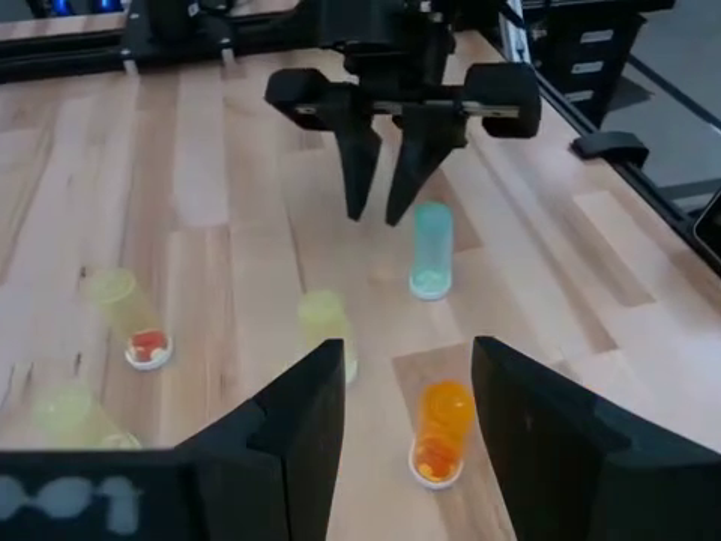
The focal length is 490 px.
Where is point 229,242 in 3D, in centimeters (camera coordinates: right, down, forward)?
(-9.5, -2.0, 35.5)

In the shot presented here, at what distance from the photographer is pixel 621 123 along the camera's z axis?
6.604 ft

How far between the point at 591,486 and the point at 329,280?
0.27 metres

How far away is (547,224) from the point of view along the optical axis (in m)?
0.36

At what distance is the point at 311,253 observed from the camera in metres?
0.35

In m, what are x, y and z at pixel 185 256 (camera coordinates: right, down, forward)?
(-0.124, -0.010, 0.346)

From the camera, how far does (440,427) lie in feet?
0.64

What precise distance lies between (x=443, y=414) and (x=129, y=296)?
16.6 cm

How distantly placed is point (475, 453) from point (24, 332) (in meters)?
0.28

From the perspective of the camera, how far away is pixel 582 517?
0.06 meters

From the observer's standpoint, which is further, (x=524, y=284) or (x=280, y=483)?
(x=524, y=284)

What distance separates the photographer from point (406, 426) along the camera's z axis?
0.26 metres

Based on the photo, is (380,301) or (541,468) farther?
(380,301)

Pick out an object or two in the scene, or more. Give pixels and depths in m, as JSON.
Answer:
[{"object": "orange bottle", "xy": [442, 430], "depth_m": 0.197}, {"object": "pale yellow bottles", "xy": [74, 409], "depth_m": 0.203}]

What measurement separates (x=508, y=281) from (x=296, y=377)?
0.26 meters

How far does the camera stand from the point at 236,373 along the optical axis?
11.02 inches

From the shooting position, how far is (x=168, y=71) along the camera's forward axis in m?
0.55
